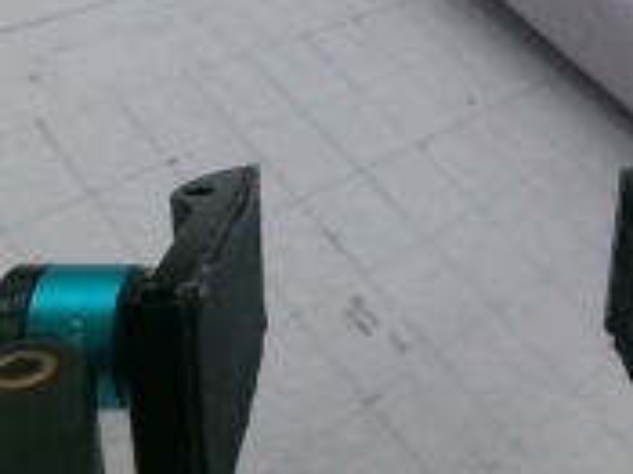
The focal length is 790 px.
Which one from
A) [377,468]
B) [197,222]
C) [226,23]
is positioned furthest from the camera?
[226,23]

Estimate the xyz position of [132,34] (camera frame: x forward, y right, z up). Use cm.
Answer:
(20.7, -4.8, 5.3)

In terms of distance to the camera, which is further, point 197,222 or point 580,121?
point 580,121

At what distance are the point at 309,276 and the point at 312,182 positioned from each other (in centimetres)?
2.8

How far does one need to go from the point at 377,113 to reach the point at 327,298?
0.063 meters

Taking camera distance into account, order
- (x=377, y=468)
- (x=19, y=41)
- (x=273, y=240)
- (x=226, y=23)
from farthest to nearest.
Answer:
(x=226, y=23)
(x=19, y=41)
(x=273, y=240)
(x=377, y=468)

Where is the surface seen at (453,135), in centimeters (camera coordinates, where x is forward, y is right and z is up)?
(21.1, 3.8, 2.8)

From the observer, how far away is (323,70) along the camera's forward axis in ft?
0.704

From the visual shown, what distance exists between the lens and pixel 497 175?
0.204 meters

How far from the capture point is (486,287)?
7.10 inches

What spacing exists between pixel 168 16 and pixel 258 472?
0.128 m

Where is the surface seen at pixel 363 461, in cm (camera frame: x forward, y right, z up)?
(14.9, 0.9, -4.2)

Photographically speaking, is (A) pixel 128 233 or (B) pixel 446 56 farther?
(B) pixel 446 56

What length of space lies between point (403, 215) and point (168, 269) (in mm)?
117

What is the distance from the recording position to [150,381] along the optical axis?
0.074 m

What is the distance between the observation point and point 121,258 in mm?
164

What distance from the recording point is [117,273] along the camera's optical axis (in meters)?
0.082

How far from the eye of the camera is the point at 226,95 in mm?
200

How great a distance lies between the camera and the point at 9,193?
6.62 inches

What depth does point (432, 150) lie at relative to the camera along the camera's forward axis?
20.5 cm

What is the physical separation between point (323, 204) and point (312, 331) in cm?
3.5

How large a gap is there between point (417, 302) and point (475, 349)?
16 mm

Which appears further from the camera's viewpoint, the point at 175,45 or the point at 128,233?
the point at 175,45
